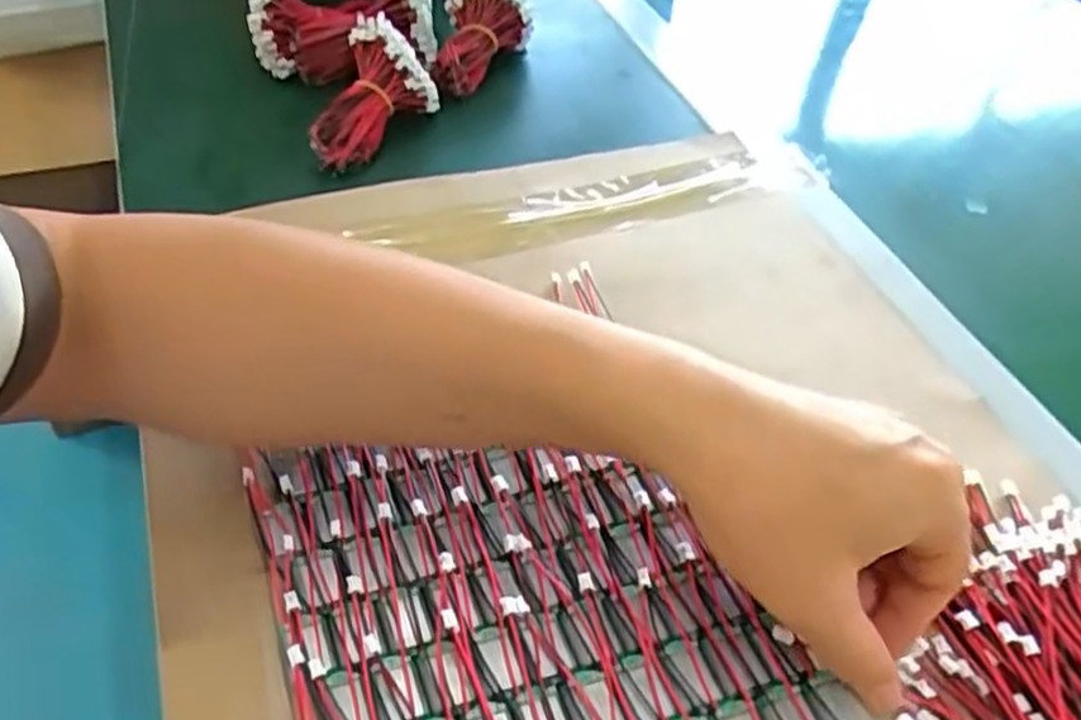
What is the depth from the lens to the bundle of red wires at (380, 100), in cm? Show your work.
Opposite edges: (311, 148), (423, 64)
Physical size parallel to the image plane ≈ 9.3 cm
Size in pixels = √((423 − 311)² + (148 − 64)²) = 140 px
Focal length ≈ 900 px
Depth = focal length × physical size / size in pixels = 900 × 9.3 / 140 = 59.8 cm
